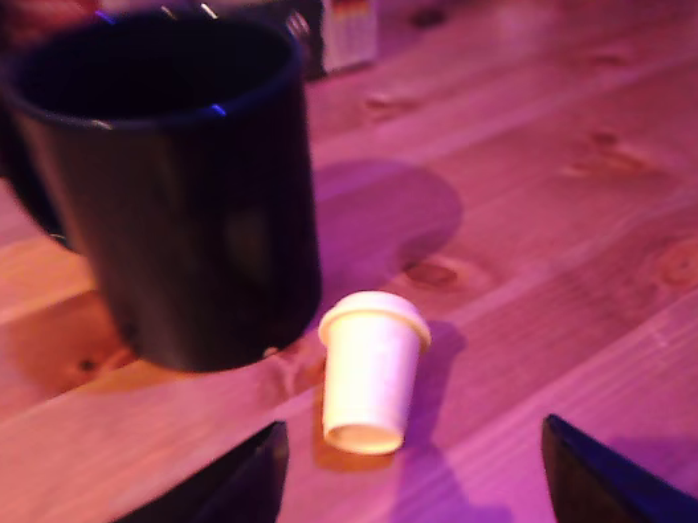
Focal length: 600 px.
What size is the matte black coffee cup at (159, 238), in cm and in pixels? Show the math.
Actual size ≈ 11.8 cm
Edges: (139, 12), (171, 368)
Size in the image = sqrt((171 - 139)^2 + (368 - 12)^2) = 357 px
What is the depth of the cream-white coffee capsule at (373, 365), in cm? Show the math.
Actual size ≈ 5.5 cm
Edges: (369, 469), (376, 292)
Size in the image = sqrt((376 - 369)^2 + (469 - 292)^2) = 177 px
Depth = focal length * actual size / size in the image = 600 * 5.5 / 177 = 18.6 cm
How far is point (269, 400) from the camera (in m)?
0.20
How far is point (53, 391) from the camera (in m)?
0.20
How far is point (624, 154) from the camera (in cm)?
31.7
